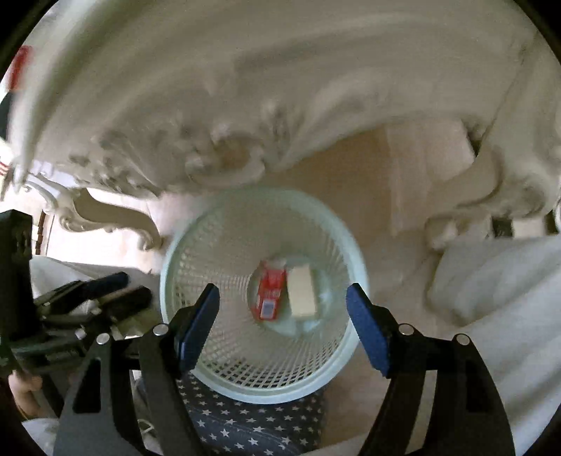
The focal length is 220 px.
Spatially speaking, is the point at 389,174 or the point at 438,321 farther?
the point at 389,174

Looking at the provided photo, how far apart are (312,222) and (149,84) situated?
0.673 ft

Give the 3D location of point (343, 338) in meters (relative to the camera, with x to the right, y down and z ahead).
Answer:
(0.059, 0.107, 0.188)

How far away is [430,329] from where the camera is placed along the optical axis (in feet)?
1.016

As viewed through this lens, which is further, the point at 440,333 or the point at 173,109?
the point at 440,333

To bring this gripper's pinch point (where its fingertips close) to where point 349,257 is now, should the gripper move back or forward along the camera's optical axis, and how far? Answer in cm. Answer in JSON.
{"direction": "forward", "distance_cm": 7.3}

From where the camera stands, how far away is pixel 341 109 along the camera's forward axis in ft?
0.381

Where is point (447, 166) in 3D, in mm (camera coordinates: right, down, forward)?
(401, -157, 396)

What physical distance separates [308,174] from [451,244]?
33.0 centimetres

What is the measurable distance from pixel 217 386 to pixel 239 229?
214 mm

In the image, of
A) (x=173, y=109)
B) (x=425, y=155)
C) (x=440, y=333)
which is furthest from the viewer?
(x=425, y=155)

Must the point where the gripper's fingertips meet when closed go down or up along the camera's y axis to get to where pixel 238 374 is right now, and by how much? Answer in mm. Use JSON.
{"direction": "down", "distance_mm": 146}

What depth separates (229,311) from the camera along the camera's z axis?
1.087 ft

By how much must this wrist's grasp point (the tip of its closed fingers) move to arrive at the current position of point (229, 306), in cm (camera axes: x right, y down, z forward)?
(-9.1, 9.1, 20.6)

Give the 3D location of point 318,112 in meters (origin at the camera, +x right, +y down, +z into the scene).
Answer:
(0.021, -0.074, 0.119)

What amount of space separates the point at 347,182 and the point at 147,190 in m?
0.383

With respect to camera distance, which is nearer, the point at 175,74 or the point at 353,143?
the point at 175,74

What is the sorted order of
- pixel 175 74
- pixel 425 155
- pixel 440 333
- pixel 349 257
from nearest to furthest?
1. pixel 175 74
2. pixel 349 257
3. pixel 440 333
4. pixel 425 155

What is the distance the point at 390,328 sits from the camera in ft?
0.237

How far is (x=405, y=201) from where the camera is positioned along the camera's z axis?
1.322 ft

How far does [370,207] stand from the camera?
1.373ft

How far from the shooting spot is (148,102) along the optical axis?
0.300ft

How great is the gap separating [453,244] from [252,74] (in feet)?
1.194

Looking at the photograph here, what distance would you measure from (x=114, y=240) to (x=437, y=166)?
1.057m

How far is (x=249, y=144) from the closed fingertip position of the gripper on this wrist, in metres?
0.102

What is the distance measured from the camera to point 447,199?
237 millimetres

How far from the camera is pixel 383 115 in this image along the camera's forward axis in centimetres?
11.8
